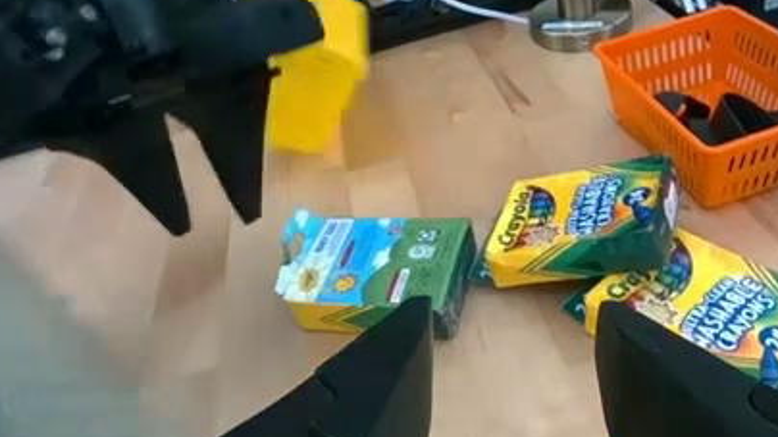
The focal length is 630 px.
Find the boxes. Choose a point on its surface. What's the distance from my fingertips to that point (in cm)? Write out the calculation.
Where the fingertips would meet: at (509, 323), depth: about 11.0 cm
Boxes: at (380, 266), depth: about 35.8 cm
Ahead = object depth - fingertip depth = 35.8 - 11.0 = 24.8 cm
Right of the fingertips: about -5.1 cm
Down from the fingertips: about 1.1 cm
Straight-line distance = sqrt(ahead^2 + right^2 + down^2) = sqrt(24.8^2 + (-5.1)^2 + 1.1^2) = 25.3 cm
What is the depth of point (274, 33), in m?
0.27
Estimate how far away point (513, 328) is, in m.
0.34
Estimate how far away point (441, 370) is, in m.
0.33
